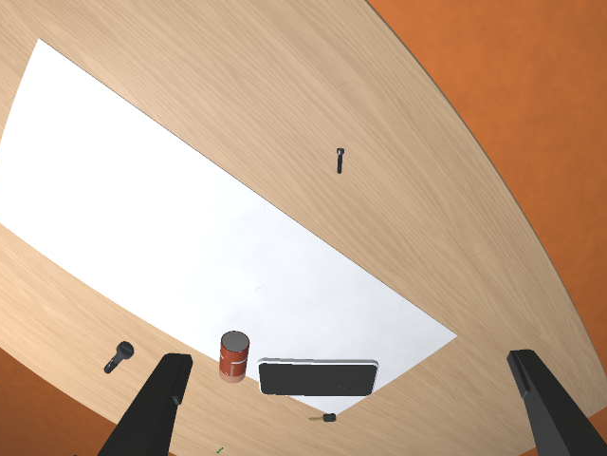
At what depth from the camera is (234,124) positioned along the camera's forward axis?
326 mm

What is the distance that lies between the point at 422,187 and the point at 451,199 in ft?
0.106

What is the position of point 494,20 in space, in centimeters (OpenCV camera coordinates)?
(45.3, -49.5, 80.0)

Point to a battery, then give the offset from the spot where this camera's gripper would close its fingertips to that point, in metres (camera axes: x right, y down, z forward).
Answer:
(233, 356), offset (-0.093, 0.102, 0.314)

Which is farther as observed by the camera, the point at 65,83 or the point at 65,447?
the point at 65,447

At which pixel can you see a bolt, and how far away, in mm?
[340, 160], 336 mm

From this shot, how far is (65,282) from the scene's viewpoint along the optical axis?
0.428 metres

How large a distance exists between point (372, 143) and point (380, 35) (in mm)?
91

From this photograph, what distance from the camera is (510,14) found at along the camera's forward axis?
78.8 centimetres

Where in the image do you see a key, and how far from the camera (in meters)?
[324,417], 0.546 meters

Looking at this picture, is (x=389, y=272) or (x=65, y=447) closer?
(x=389, y=272)

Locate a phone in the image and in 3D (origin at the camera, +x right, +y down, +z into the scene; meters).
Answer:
[317,377], at (0.017, 0.188, 0.486)

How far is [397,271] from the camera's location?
1.325 feet

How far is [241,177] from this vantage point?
35.2 centimetres

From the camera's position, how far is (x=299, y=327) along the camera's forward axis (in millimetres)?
448

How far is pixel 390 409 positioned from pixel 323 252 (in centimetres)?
30.6

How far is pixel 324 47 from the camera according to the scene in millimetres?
291

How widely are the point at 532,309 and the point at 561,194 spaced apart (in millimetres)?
805

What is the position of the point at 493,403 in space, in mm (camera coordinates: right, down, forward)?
(297, 275, 544)

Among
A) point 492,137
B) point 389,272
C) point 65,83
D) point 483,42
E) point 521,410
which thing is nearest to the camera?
point 65,83

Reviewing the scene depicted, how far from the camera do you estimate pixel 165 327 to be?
0.456 meters
